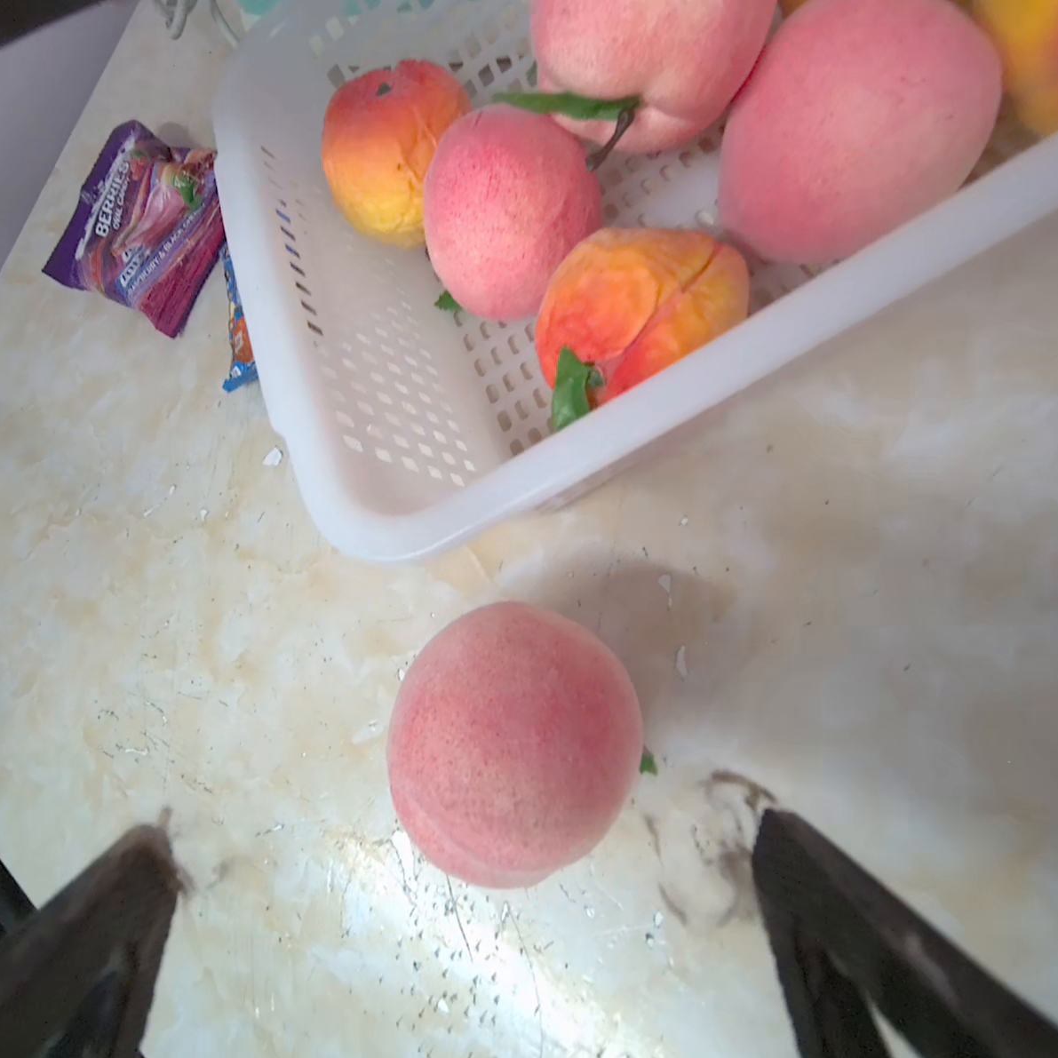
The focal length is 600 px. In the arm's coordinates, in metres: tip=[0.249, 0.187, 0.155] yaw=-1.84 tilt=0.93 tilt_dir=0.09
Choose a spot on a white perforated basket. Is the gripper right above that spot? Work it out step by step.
White perforated basket: at (407, 401)
Spot straight below the gripper: (594, 822)
Gap right in the image ≈ -0.069 m
Gap up in the image ≈ 0.145 m
Image right, in the arm's axes = (cos(yaw), sin(yaw)) = (cos(-1.84), sin(-1.84)) = (-0.266, -0.964)
Image up, in the arm's axes = (-sin(yaw), cos(yaw)) = (0.964, -0.266)
Move = gap right · image right + gap up · image up = -0.069 · (-0.266, -0.964) + 0.145 · (0.964, -0.266) = (0.158, 0.028) m
Target = tip + move = (0.249, 0.187) + (0.158, 0.028) = (0.407, 0.215) m
Distance to move = √(0.158² + 0.028²) = 0.160 m
Lined up (within 0.02 m)? 0.160 ≥ 0.02, so no
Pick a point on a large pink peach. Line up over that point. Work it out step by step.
Large pink peach: at (513, 735)
Spot straight below the gripper: (594, 822)
Gap right in the image ≈ -0.016 m
Gap up in the image ≈ 0.020 m
Image right, in the arm's axes = (cos(yaw), sin(yaw)) = (cos(-1.84), sin(-1.84)) = (-0.266, -0.964)
Image up, in the arm's axes = (-sin(yaw), cos(yaw)) = (0.964, -0.266)
Move = gap right · image right + gap up · image up = -0.016 · (-0.266, -0.964) + 0.020 · (0.964, -0.266) = (0.024, 0.010) m
Target = tip + move = (0.249, 0.187) + (0.024, 0.010) = (0.273, 0.197) m
Distance to move = √(0.024² + 0.010²) = 0.026 m
Lined up before moving (within 0.02 m)? 0.026 ≥ 0.02, so no
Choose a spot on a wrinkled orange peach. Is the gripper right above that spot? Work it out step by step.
Wrinkled orange peach: at (395, 108)
Spot straight below the gripper: (594, 822)
Gap right in the image ≈ -0.059 m
Gap up in the image ≈ 0.259 m
Image right, in the arm's axes = (cos(yaw), sin(yaw)) = (cos(-1.84), sin(-1.84)) = (-0.266, -0.964)
Image up, in the arm's axes = (-sin(yaw), cos(yaw)) = (0.964, -0.266)
Move = gap right · image right + gap up · image up = -0.059 · (-0.266, -0.964) + 0.259 · (0.964, -0.266) = (0.265, -0.012) m
Target = tip + move = (0.249, 0.187) + (0.265, -0.012) = (0.514, 0.175) m
Distance to move = √(0.265² + (-0.012)²) = 0.265 m
Lined up (within 0.02 m)? 0.265 ≥ 0.02, so no
